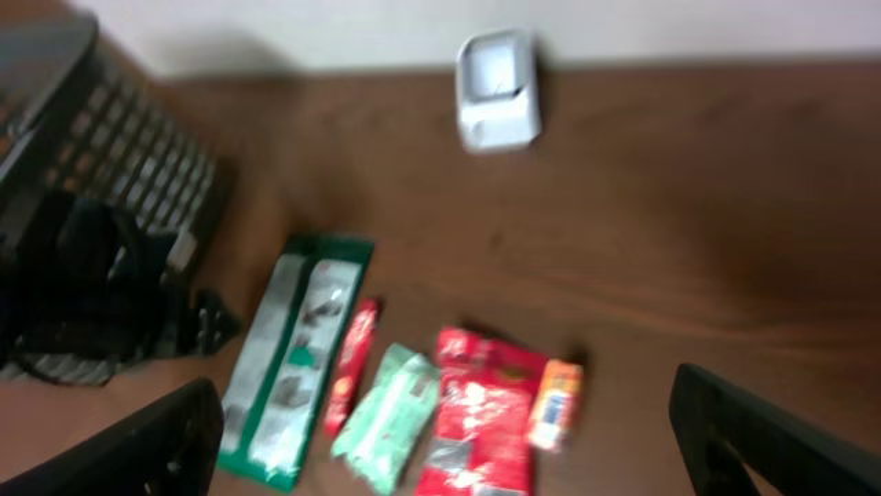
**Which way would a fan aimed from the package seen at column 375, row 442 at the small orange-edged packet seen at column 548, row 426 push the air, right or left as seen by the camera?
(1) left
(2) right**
2

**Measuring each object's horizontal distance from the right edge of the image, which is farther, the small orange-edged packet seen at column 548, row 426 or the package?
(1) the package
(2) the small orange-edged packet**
1

